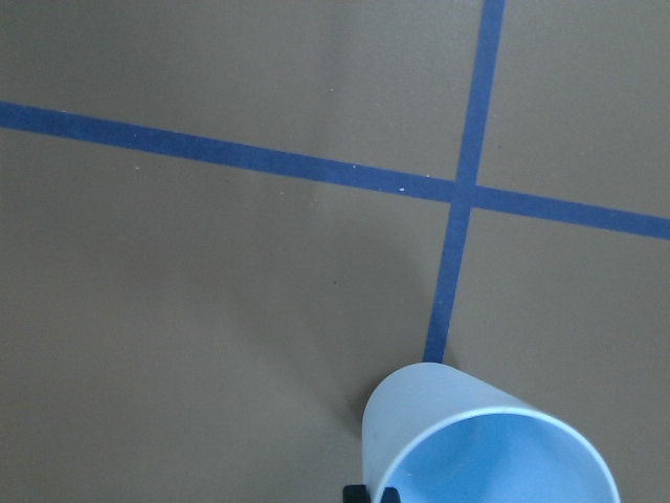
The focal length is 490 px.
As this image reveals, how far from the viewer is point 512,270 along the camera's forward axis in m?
0.229

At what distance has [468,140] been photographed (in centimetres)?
21.9

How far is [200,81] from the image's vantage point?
201 millimetres

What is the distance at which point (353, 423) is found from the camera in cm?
22.7

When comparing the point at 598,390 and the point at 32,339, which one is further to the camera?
the point at 598,390

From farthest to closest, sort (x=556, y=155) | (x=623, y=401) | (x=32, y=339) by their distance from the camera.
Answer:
1. (x=623, y=401)
2. (x=556, y=155)
3. (x=32, y=339)

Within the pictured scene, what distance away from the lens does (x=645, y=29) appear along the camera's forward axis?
22.3 centimetres

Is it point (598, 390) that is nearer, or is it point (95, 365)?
point (95, 365)

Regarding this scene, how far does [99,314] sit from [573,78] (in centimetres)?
23.4

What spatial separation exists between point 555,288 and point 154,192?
0.618ft

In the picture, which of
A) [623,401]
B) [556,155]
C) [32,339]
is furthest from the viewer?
[623,401]

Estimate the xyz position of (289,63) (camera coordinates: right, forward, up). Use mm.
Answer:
(-19, 204, 80)

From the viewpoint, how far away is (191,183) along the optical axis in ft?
0.673

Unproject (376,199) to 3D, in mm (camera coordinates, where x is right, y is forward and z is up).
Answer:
(18, 216, 24)

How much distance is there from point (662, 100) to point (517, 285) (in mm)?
111

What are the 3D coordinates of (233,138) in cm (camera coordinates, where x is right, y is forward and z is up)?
(-4.3, 20.5, 4.8)

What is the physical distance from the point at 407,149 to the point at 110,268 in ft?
0.452

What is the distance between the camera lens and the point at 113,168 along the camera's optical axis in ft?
0.658

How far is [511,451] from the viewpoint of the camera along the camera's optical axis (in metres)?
0.206

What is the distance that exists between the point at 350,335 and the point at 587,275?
11.9 cm

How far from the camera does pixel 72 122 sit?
19.6cm

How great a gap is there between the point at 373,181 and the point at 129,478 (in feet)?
0.562
